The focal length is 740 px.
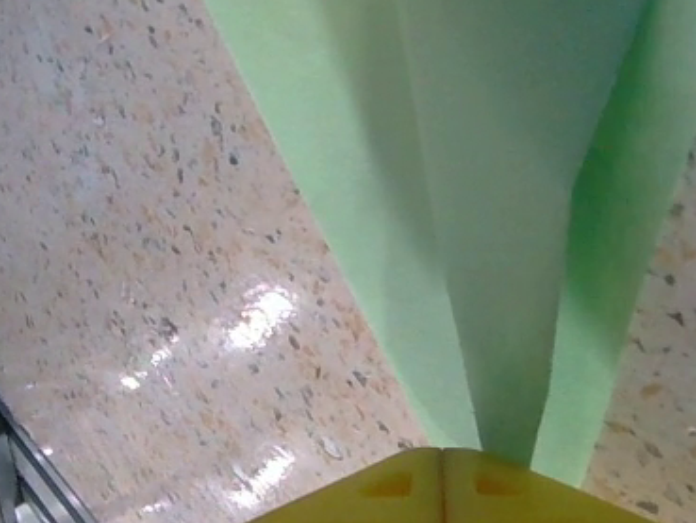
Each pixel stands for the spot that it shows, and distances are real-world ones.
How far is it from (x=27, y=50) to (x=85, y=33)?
1.28 inches

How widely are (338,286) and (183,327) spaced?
59mm

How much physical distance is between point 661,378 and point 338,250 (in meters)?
0.051

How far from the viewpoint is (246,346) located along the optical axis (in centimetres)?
14.5

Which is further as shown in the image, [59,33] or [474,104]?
[59,33]

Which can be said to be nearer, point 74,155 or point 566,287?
point 566,287

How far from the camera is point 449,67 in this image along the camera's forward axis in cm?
7.4

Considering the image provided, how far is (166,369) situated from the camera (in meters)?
0.177

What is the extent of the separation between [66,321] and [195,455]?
65 mm

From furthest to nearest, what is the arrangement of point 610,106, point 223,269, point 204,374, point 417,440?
point 204,374
point 223,269
point 417,440
point 610,106

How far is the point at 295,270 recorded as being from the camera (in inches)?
4.83

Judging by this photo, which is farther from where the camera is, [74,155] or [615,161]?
[74,155]

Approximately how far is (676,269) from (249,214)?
0.247 feet

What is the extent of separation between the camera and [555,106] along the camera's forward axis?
6.8 centimetres

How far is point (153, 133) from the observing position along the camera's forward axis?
142mm

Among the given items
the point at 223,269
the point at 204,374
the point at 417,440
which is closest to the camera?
the point at 417,440

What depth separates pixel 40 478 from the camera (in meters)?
0.315

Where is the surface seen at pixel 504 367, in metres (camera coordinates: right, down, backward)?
(0.017, 0.012, -0.081)

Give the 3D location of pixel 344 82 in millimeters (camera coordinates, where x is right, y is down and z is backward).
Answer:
(0, -23, -93)

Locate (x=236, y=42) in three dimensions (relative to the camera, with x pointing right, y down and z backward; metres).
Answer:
(-0.016, -0.033, -0.110)

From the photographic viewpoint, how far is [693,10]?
5.7cm

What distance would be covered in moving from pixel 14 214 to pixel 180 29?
0.403 ft

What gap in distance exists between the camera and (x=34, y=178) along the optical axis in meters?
0.199
